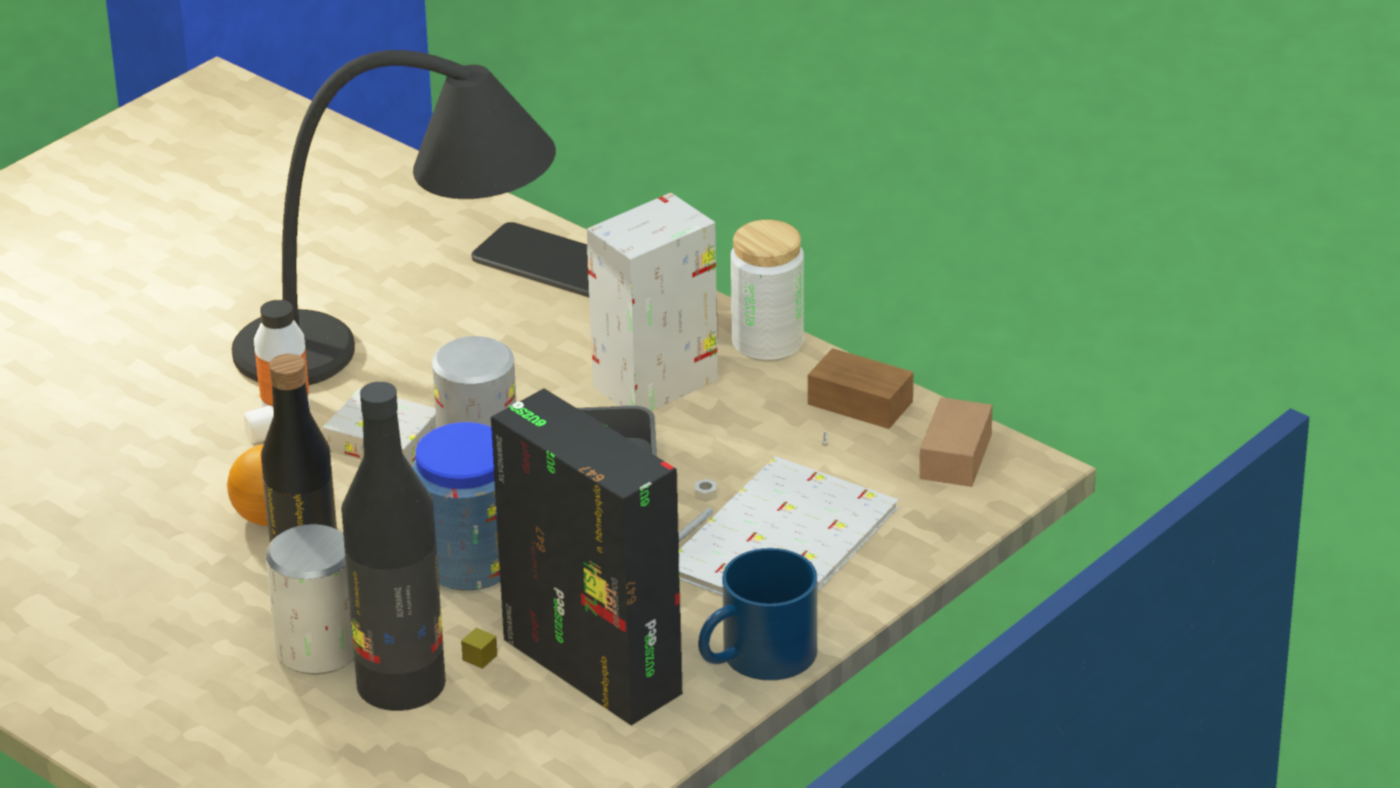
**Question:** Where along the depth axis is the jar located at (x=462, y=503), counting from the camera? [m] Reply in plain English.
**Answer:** Approximately 3.33 m.

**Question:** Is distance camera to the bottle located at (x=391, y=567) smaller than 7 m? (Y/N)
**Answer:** Y

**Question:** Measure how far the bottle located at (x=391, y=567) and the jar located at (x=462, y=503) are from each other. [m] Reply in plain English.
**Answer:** I get 0.17 m.

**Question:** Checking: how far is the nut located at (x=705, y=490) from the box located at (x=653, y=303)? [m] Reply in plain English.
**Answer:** I'd say 0.18 m.

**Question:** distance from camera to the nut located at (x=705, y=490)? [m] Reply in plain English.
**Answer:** Roughly 3.49 m.

